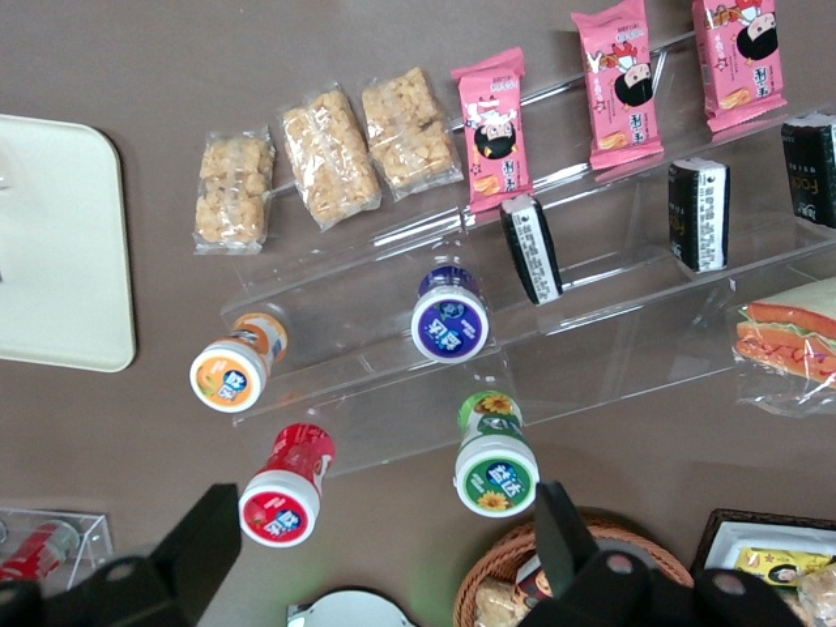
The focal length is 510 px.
Teleop here, how wide is the orange bottle located at column 235, row 365 so I can set the jaws?
[A] 5 centimeters [B] 8 centimeters
A
Teleop here, how wide is the red bottle located at column 288, row 490 so I can set the jaws?
[A] 9 centimeters [B] 5 centimeters
B
What is the length of the red bottle located at column 288, row 490 at its widest or tallest, whichever is longer?
[A] 16 centimeters [B] 29 centimeters [C] 9 centimeters [D] 51 centimeters
C
Estimate how far from the lens the blue bottle located at column 450, row 316 is.
[A] 35 centimeters [B] 8 centimeters [C] 17 centimeters
A
how long is the thing, the orange bottle located at column 235, row 365
[A] 2 centimeters [B] 9 centimeters [C] 5 centimeters
B
Let me know the depth of the orange bottle located at column 235, row 365.
[A] 38 centimeters [B] 67 centimeters [C] 21 centimeters
A
